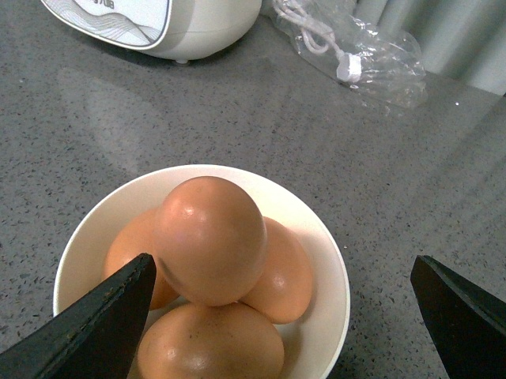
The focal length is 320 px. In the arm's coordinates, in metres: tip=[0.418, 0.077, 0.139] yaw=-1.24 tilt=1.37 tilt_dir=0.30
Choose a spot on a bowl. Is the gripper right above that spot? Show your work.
Bowl: at (333, 260)
Spot straight below the gripper: (257, 317)
Gap right in the image ~ 0.035 m
Gap up in the image ~ 0.027 m
Image right, in the arm's axes = (cos(yaw), sin(yaw)) = (cos(-1.24), sin(-1.24)) = (0.325, -0.946)
Image up, in the arm's axes = (-sin(yaw), cos(yaw)) = (0.946, 0.325)
Move = gap right * image right + gap up * image up = 0.035 * (0.325, -0.946) + 0.027 * (0.946, 0.325) = (0.037, -0.024) m
Target = tip + move = (0.418, 0.077) + (0.037, -0.024) = (0.455, 0.053) m
Distance to move = sqrt(0.037**2 + (-0.024)**2) = 0.044 m
Lined up (within 0.02 m)? 0.044 >= 0.02, so no
